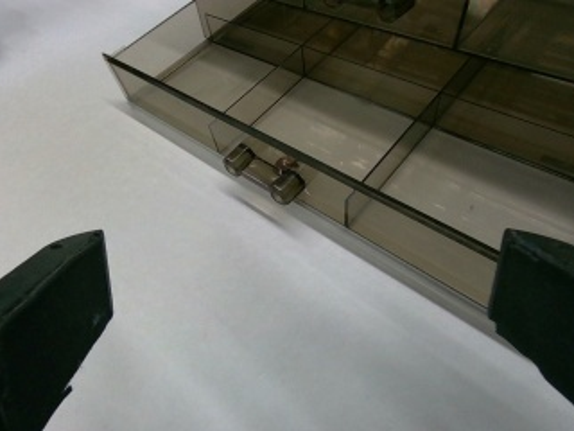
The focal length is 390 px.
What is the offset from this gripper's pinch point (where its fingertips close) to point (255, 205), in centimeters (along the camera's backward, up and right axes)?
(-4.9, 1.1, -1.5)

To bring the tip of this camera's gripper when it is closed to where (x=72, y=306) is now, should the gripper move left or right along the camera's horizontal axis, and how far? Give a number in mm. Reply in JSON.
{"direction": "left", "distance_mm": 39}

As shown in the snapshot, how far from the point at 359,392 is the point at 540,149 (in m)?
0.115

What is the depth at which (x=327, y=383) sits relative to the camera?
4.68 inches

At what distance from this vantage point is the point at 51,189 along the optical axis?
18.0 centimetres

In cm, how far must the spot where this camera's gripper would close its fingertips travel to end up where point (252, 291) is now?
3.7

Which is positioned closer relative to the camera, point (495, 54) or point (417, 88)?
point (495, 54)

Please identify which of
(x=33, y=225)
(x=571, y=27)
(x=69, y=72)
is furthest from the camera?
(x=69, y=72)

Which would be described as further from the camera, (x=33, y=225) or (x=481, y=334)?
(x=33, y=225)

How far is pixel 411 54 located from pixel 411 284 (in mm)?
94

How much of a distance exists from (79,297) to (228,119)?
101 mm

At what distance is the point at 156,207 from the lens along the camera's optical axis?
0.167 meters

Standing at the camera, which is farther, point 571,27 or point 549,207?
point 549,207

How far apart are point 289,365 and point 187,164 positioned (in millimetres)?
104

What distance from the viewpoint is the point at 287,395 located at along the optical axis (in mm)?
118

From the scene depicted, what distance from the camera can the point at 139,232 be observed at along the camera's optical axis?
0.525ft

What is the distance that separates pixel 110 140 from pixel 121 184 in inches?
1.35

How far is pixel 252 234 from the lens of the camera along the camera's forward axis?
154 mm

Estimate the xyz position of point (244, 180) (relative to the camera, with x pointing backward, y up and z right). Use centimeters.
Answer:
(-17.1, 1.5, -1.9)

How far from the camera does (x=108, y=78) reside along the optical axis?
233 millimetres

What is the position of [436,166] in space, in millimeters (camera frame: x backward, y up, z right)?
(-164, 20, 61)

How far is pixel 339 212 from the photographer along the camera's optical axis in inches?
5.68

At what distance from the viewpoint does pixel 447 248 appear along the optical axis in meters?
0.117

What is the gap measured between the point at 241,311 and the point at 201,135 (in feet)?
0.284

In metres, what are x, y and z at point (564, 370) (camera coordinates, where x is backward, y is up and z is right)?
(-0.070, -0.027, 0.048)

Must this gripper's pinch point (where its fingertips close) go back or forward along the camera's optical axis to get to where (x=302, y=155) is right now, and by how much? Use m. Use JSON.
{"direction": "forward", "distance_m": 0.024}

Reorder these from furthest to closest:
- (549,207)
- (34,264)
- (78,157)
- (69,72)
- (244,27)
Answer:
(69,72)
(244,27)
(78,157)
(549,207)
(34,264)
